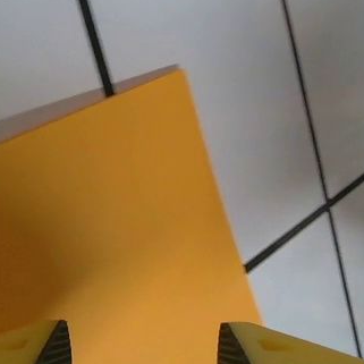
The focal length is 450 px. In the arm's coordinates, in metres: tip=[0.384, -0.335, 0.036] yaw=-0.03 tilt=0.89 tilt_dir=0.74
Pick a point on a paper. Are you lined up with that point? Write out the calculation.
Paper: at (72, 244)
Going straight down, the gripper lands at: (78, 322)
Offset right in the image ~ -0.003 m
Offset up in the image ~ 0.019 m
Image right, in the arm's axes = (cos(yaw), sin(yaw)) = (cos(-0.03), sin(-0.03)) = (1.000, -0.030)
Image up, in the arm's axes = (-sin(yaw), cos(yaw)) = (0.030, 1.000)
Move = offset right * image right + offset up * image up = -0.003 * (1.000, -0.030) + 0.019 * (0.030, 1.000) = (-0.002, 0.019) m
New position = tip + move = (0.384, -0.335) + (-0.002, 0.019) = (0.382, -0.316) m
Distance to move = sqrt((-0.002)**2 + 0.019**2) = 0.019 m
Lined up (within 0.02 m)? 0.019 < 0.02, so yes
